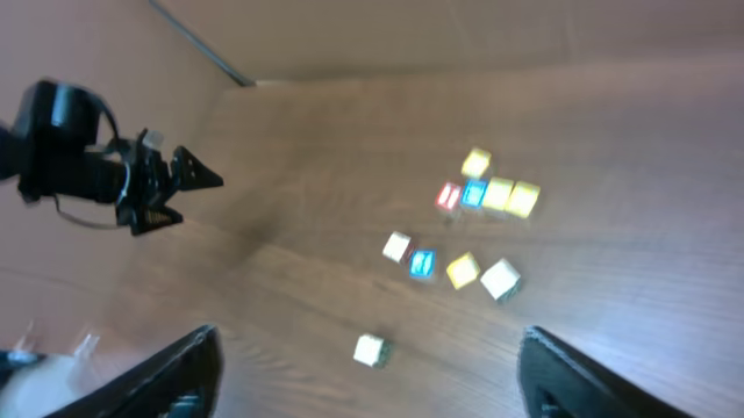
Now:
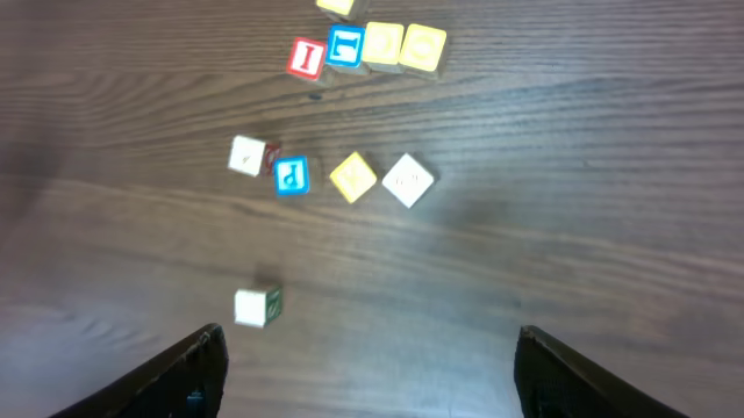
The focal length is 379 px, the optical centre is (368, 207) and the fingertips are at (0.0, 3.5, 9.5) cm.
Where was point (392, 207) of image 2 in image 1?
[484, 301]
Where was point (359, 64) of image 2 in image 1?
[479, 208]
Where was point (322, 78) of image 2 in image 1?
[454, 213]
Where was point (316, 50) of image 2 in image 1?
[455, 193]
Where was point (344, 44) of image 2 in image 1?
[473, 192]
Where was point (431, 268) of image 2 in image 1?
[505, 354]
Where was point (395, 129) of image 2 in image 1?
[496, 251]
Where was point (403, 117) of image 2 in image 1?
[503, 245]
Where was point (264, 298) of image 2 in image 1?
[380, 345]
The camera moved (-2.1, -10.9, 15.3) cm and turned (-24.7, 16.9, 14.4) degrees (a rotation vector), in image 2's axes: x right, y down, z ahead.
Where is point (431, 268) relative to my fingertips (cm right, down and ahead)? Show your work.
Same point in image 1: (505, 354)
Lens distortion: small
With the camera's turn undone = (505, 354) rotated by (24.7, -16.9, -14.4) degrees = (392, 160)
Parallax in y = 160 - 268 = -108 px
Pixels from centre = 160 - 207 = -47 px
Depth = (focal length × move down - pixels from centre × move ahead) / parallax = (379 × (-10.9) - (-47) × 15.3) / (-108) = (-4131.1 - (-719.1)) / (-108) = -3412 / (-108) = 31.6 cm
Right of the camera = (x - centre x) × depth / focal length = (431 - 368) × 31.6 / 379 = 5.3 cm
Down from the camera = (y - centre y) × depth / focal length = (268 - 207) × 31.6 / 379 = 5.1 cm
From the fingertips = (right, down, depth) - fingertips = (5.3, 5.1, 31.6) - (0.0, 3.5, 9.5) = (5.3, 1.6, 22.1) cm
Between the fingers? no
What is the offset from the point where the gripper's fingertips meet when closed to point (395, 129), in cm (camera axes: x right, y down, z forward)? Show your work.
Same point in image 1: (496, 251)
Lens distortion: small
With the camera's turn undone = (496, 251) rotated by (24.7, -16.9, -14.4) degrees = (369, 66)
Parallax in y = 66 - 129 = -63 px
Pixels from centre = 66 - 207 = -141 px
Depth = (focal length × move down - pixels from centre × move ahead) / parallax = (379 × (-10.9) - (-141) × 15.3) / (-63) = (-4131.1 - (-2157.3)) / (-63) = -1973.8 / (-63) = 31.3 cm
Right of the camera = (x - centre x) × depth / focal length = (395 - 368) × 31.3 / 379 = 2.2 cm
Down from the camera = (y - centre y) × depth / focal length = (129 - 207) × 31.3 / 379 = -6.4 cm
From the fingertips = (right, down, depth) - fingertips = (2.2, -6.4, 31.3) - (0.0, 3.5, 9.5) = (2.2, -9.9, 21.8) cm
Between the fingers? no
